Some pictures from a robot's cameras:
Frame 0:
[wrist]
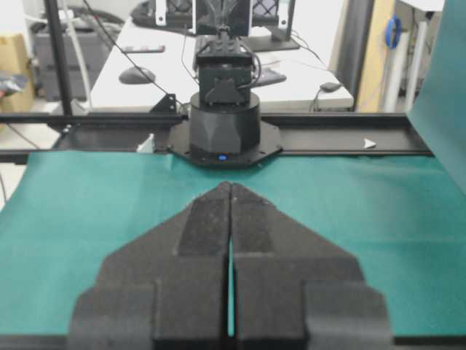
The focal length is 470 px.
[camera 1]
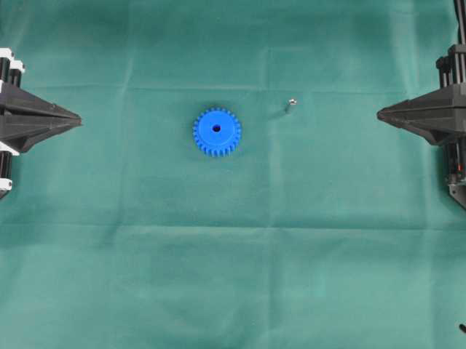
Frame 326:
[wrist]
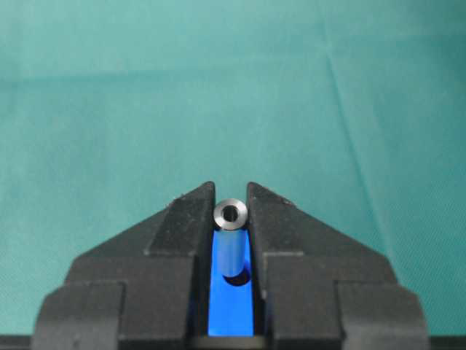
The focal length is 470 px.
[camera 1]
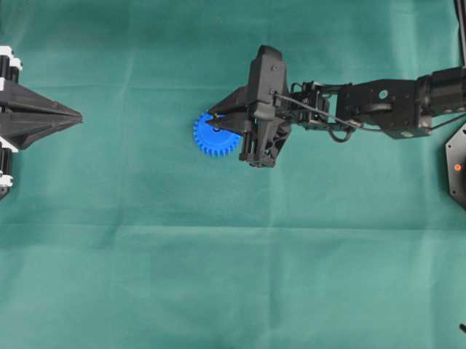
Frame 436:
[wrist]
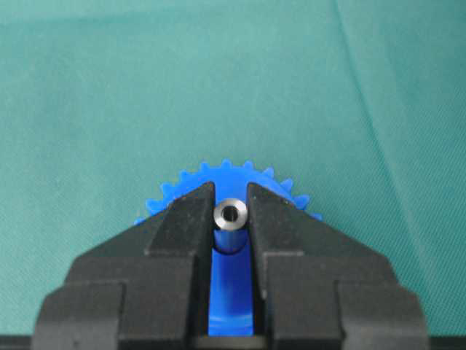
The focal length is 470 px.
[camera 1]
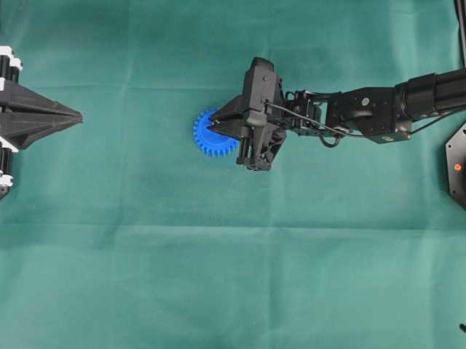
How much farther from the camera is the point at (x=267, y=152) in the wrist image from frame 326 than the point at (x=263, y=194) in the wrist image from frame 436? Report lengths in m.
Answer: 0.156 m
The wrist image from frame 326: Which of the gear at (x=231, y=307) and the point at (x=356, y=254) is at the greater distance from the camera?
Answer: the gear at (x=231, y=307)
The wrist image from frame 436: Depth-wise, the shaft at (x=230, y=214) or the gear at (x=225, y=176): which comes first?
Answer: the shaft
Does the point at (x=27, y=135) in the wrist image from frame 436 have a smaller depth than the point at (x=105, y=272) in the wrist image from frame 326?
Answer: nope
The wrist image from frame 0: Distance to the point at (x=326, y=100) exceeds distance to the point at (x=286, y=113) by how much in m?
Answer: approximately 0.148 m
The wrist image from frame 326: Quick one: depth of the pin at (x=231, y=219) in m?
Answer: approximately 0.141 m
